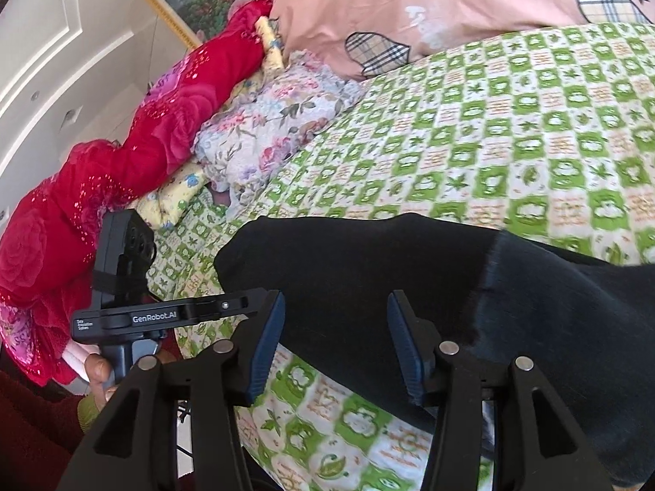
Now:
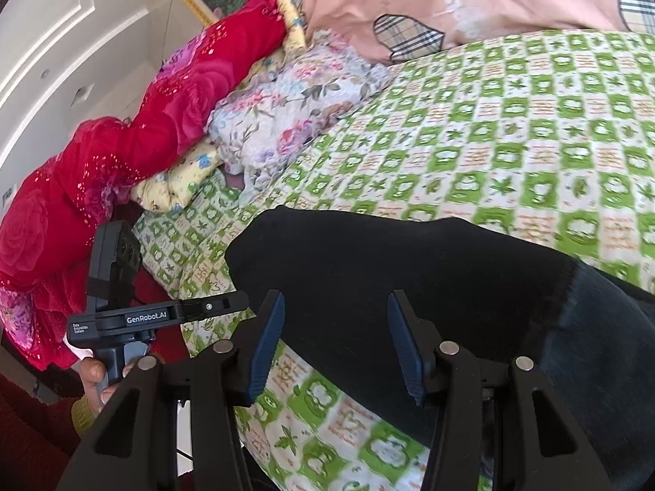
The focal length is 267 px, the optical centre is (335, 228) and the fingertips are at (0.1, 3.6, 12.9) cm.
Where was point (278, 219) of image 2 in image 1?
[259, 228]
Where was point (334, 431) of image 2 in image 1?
[312, 408]
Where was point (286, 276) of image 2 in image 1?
[267, 279]
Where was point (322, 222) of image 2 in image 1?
[298, 226]
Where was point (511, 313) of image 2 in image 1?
[455, 287]
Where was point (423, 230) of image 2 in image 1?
[383, 226]
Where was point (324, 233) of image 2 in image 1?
[300, 236]
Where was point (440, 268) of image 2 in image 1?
[394, 255]
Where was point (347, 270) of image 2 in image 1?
[317, 266]
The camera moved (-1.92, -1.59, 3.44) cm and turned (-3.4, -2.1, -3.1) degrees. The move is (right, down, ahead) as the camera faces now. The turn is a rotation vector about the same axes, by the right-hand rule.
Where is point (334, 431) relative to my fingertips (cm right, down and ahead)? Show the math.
Same point in image 1: (312, 408)
Lens distortion: too large to triangulate
Depth ≈ 15.7 cm
Right of the camera ≈ 0.0 cm
Down from the camera ≈ 15.2 cm
Offset = (right, down, depth) - fingertips = (0.0, 15.2, 15.7) - (0.1, 3.6, 12.9) = (-0.1, 11.6, 2.8) cm
Between the fingers? no
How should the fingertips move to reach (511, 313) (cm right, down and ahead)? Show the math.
Same point in image 1: (455, 287)
Lens distortion: too large to triangulate
Depth ≈ 12.4 cm
Right of the camera ≈ 10.2 cm
Down from the camera ≈ 5.0 cm
Offset = (right, down, depth) - fingertips = (10.2, 5.0, 12.4) - (0.1, 3.6, 12.9) = (10.1, 1.4, -0.5) cm
Between the fingers? no
